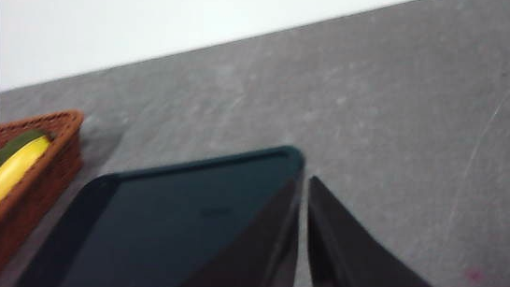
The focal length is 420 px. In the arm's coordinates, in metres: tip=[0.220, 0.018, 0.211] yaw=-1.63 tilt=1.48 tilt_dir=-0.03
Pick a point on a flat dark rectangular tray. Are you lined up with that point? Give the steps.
Flat dark rectangular tray: pixel (172, 223)
Spot straight below the gripper: below the picture
Error right in the picture ≈ -0.186 m
Error up in the picture ≈ 0.213 m
Picture right, in the arm's axes = (cos(yaw), sin(yaw)) = (cos(-1.63), sin(-1.63)) = (-0.059, -0.998)
Picture up, in the arm's axes = (-sin(yaw), cos(yaw)) = (0.998, -0.059)
Move = error right · picture right + error up · picture up = -0.186 · (-0.059, -0.998) + 0.213 · (0.998, -0.059) = (0.224, 0.173) m
Target = tip + move = (0.220, 0.018) + (0.224, 0.173) = (0.444, 0.191) m
Length of the move = √(0.224² + 0.173²) = 0.283 m
Lined up (within 0.02 m)? 0.283 ≥ 0.02, so no
